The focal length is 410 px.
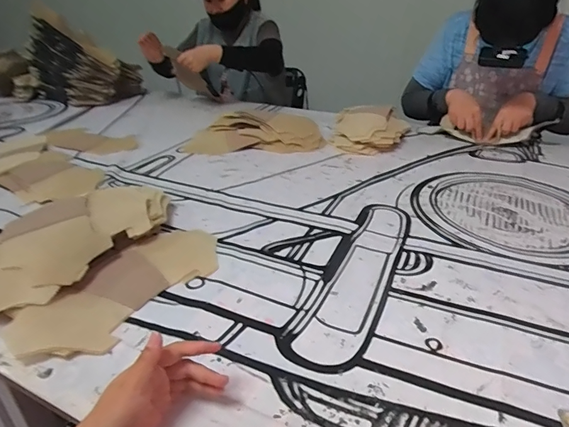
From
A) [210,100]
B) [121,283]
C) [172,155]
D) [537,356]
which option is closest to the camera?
[537,356]

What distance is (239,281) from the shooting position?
63.8 cm

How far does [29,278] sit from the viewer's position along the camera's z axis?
563 millimetres

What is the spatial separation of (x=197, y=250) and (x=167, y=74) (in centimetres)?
130.2

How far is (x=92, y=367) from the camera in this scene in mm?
495

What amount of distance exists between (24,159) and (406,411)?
109.7 cm

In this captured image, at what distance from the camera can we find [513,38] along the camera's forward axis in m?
1.030

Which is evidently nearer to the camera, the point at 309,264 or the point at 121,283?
the point at 121,283

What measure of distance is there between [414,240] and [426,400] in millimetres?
330

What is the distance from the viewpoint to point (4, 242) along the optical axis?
623 mm

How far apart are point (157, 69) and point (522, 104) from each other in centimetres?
133.8

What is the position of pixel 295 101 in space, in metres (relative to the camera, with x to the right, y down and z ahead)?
(0.061, -0.614, 2.235)

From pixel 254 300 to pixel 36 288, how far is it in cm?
29.8

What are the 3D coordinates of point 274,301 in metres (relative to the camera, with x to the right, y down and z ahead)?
(-0.015, 0.128, 0.592)

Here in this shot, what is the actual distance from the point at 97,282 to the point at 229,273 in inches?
7.90

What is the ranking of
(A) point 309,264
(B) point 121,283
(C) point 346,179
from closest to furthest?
(B) point 121,283, (A) point 309,264, (C) point 346,179

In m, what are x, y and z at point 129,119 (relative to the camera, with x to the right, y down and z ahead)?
(-0.538, -0.327, 1.414)

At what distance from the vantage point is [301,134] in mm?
1156

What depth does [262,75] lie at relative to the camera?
5.679 ft

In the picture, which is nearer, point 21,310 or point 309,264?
point 21,310

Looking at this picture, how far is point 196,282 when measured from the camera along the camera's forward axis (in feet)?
2.076

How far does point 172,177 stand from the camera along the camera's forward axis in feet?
3.347

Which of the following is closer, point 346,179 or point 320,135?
point 346,179
